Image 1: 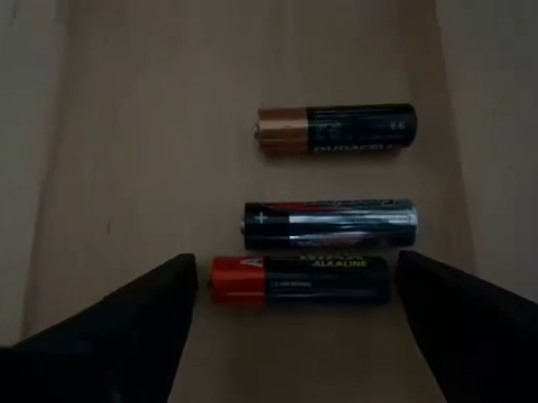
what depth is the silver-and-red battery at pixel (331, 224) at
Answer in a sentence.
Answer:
The silver-and-red battery at pixel (331, 224) sits about 4.0 inches away.
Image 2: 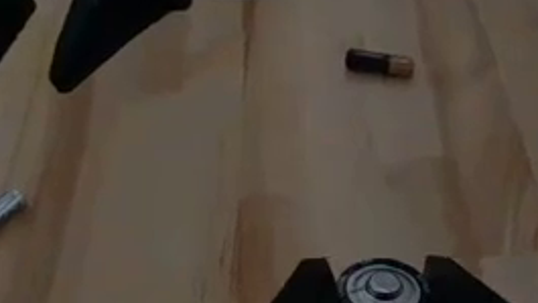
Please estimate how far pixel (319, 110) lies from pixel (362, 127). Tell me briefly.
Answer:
Somewhere around 1.3 inches.
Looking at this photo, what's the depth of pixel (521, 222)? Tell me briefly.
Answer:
About 14.7 inches.
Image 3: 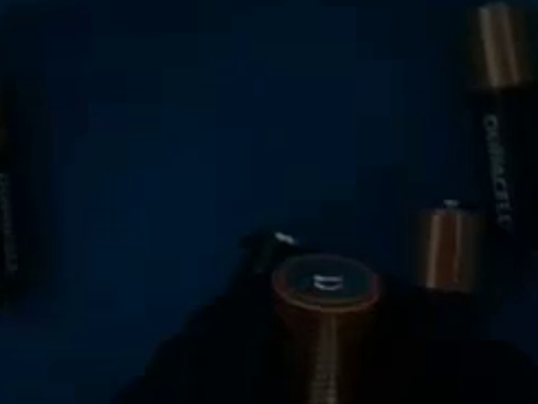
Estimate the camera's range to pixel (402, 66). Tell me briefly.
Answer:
About 5.7 inches from the camera.
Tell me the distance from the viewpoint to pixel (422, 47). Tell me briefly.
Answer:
5.7 inches, roughly.
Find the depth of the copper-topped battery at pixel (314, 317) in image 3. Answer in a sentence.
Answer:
I'd estimate 3.6 inches.
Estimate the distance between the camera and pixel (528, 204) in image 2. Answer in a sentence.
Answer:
Its depth is about 15.0 inches.
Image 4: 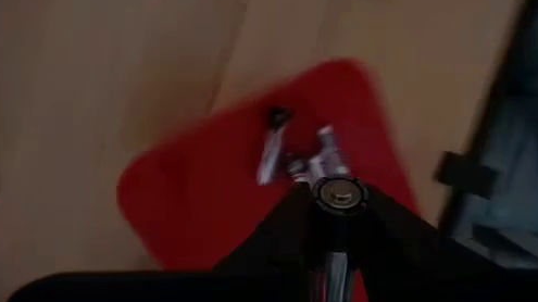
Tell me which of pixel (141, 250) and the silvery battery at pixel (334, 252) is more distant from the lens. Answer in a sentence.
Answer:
I think pixel (141, 250).
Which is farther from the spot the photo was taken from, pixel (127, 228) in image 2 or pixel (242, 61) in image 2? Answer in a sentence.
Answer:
That would be pixel (242, 61) in image 2.
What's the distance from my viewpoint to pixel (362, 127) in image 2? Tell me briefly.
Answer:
Close to 17.4 inches.
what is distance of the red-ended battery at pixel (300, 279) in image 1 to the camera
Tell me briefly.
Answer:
Roughly 3.9 inches.
